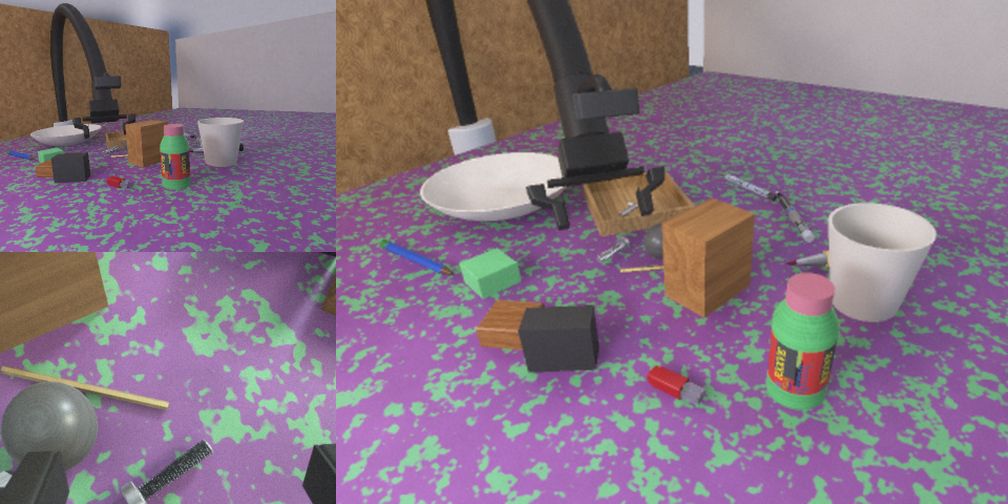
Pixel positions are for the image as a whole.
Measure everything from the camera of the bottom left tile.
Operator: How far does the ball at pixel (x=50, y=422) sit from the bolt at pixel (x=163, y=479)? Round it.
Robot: 5 centimetres
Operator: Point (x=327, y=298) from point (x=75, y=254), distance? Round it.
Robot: 13 centimetres
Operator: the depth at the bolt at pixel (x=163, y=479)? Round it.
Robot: 13 centimetres
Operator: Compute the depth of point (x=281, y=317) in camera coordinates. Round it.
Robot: 17 centimetres
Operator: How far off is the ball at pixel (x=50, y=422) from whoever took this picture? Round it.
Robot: 11 centimetres
